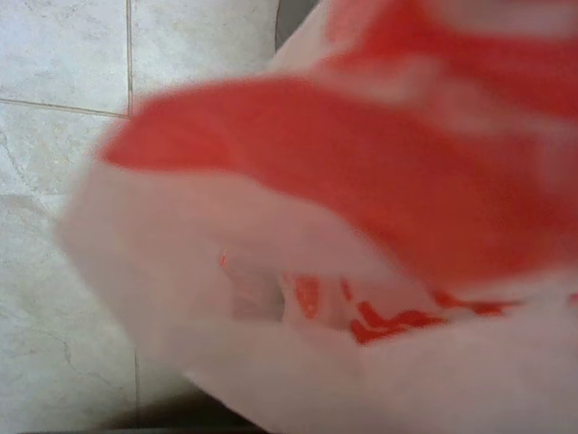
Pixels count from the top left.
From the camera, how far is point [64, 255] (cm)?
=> 36.2cm
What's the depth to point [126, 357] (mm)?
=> 443mm
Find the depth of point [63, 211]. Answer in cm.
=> 34.3cm
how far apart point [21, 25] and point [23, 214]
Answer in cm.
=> 14.6cm
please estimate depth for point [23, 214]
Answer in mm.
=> 334mm
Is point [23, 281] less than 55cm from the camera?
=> yes
